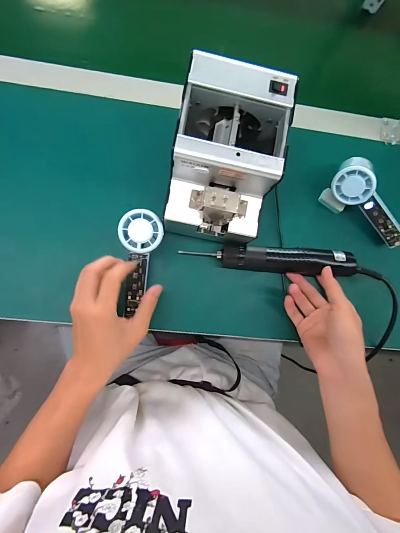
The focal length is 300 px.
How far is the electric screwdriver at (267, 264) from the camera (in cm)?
44.3
